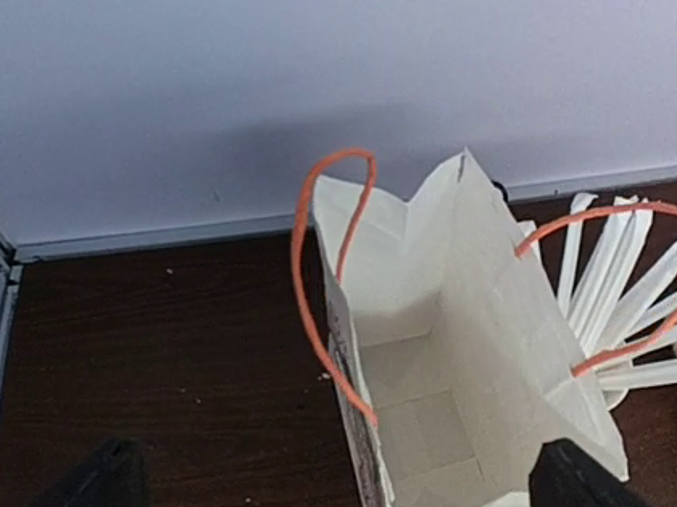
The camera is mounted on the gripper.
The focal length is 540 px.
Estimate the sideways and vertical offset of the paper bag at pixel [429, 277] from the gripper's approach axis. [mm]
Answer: right by 68 millimetres, down by 139 millimetres
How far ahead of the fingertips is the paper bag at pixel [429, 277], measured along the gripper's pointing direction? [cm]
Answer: 28.1 centimetres
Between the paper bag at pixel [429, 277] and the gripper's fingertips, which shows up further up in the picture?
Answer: the paper bag at pixel [429, 277]
